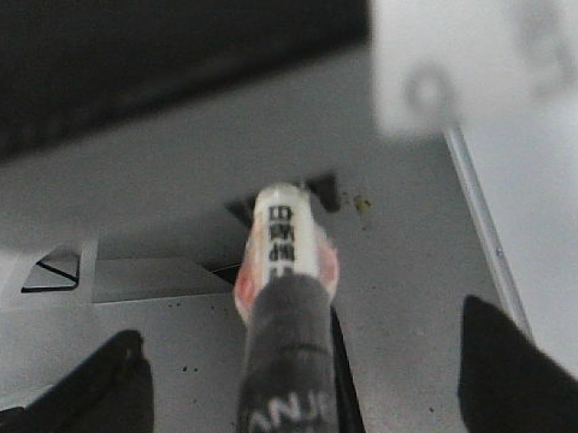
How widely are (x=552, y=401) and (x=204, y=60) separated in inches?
4.02

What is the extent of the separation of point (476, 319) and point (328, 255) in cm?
6.1

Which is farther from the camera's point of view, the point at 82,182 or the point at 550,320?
the point at 550,320

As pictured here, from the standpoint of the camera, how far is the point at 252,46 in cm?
14.0

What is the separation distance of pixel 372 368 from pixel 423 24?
1.003m

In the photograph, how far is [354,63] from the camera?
0.157 m

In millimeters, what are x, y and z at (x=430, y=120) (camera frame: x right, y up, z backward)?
(48, 32, -199)

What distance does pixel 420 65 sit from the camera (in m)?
0.178

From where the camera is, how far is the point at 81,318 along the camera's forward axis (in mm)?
615

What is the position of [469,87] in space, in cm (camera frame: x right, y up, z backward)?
(6.7, 4.8, -21.9)

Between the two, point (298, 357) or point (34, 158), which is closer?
point (298, 357)

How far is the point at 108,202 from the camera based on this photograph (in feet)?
0.604

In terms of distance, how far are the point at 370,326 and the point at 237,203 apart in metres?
0.978

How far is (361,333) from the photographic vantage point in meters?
1.130

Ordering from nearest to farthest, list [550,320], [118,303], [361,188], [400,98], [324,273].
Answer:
[324,273], [400,98], [550,320], [118,303], [361,188]

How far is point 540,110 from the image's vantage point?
373mm

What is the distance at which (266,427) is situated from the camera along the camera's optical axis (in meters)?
0.107

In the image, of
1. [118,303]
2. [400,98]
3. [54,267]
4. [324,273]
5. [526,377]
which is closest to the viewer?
[526,377]

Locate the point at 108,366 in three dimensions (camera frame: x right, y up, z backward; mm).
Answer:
(-29, -24, -97)

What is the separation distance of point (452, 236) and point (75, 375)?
1.107 m

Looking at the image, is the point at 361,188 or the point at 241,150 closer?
the point at 241,150

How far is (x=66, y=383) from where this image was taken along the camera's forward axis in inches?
3.65

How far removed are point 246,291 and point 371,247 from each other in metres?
1.034
